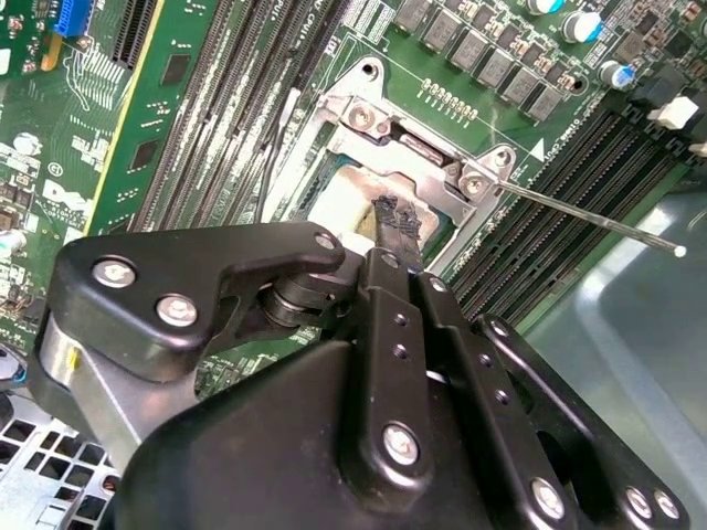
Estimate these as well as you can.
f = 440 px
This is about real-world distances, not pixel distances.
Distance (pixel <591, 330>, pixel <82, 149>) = 20 cm
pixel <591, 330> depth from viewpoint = 17 cm
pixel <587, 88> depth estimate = 14 cm
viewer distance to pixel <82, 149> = 16 cm
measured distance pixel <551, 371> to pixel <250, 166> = 12 cm
